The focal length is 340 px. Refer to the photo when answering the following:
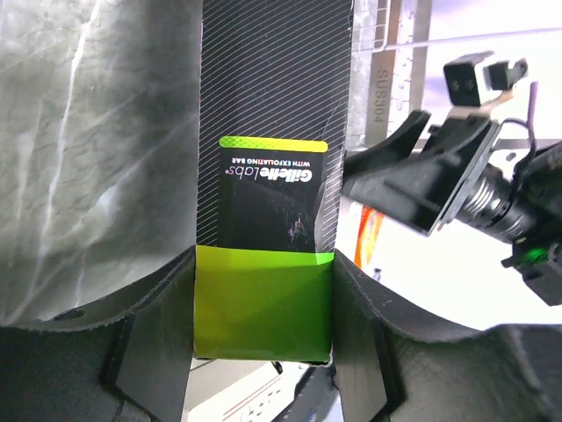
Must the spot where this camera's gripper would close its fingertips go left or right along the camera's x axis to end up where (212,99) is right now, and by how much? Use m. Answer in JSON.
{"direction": "left", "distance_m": 0.019}

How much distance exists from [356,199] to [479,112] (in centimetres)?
13.6

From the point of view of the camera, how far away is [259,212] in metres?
0.128

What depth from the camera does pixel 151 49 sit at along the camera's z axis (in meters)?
0.181

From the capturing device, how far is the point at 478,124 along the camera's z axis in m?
0.251

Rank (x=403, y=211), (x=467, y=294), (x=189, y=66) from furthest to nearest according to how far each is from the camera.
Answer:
(x=467, y=294)
(x=403, y=211)
(x=189, y=66)

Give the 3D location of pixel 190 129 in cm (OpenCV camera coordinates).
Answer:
(-5.5, -5.2, 21.4)

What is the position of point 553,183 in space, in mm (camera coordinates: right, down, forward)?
(222, -24, 275)

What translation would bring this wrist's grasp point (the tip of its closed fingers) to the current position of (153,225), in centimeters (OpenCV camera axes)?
(-6.6, -1.1, 4.7)

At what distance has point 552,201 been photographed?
11.05 inches

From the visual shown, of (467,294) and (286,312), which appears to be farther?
(467,294)

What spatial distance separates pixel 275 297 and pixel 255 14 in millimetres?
105

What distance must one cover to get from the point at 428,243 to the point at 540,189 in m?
0.561

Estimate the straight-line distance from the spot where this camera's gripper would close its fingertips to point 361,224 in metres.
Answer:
0.445

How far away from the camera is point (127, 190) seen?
17.8 cm

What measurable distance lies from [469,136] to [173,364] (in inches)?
9.81

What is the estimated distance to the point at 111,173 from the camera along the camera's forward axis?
0.168 meters

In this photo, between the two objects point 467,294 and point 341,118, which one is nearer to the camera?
point 341,118

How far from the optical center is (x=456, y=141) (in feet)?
0.840

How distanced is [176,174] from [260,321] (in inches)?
4.58

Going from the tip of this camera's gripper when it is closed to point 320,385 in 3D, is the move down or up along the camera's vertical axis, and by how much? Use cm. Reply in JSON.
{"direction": "down", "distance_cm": 24.3}

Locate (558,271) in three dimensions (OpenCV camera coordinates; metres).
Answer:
(0.249, 0.052, 0.304)

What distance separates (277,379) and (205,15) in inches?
10.87

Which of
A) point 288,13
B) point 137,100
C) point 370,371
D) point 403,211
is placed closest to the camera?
point 370,371

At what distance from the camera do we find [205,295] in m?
0.128

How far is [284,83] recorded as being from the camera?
127 millimetres

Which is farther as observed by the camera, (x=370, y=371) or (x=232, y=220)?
(x=232, y=220)
